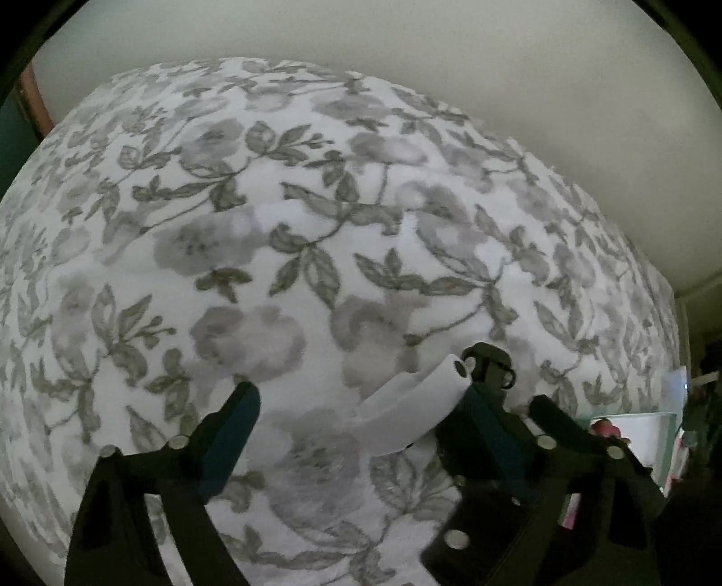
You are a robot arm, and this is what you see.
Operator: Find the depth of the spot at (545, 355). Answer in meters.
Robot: 0.173 meters
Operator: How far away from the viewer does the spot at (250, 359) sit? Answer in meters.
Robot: 0.143 meters
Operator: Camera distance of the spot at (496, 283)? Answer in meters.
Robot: 0.181 meters
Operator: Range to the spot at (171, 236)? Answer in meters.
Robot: 0.144 meters
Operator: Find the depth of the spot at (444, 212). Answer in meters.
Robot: 0.195 meters
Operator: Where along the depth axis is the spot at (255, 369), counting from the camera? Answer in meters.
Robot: 0.142 meters
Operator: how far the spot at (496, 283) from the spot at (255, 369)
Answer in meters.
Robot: 0.168 meters
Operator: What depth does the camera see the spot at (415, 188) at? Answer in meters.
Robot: 0.197 meters
